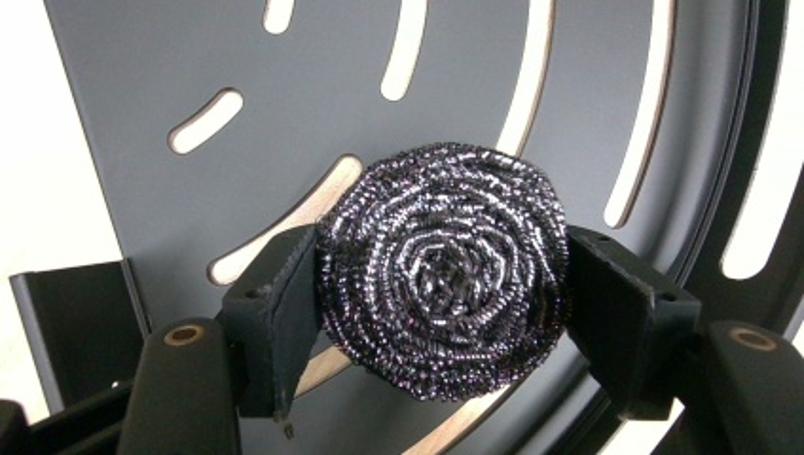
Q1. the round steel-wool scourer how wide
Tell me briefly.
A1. Width-wise, the round steel-wool scourer comes in at 48 millimeters.

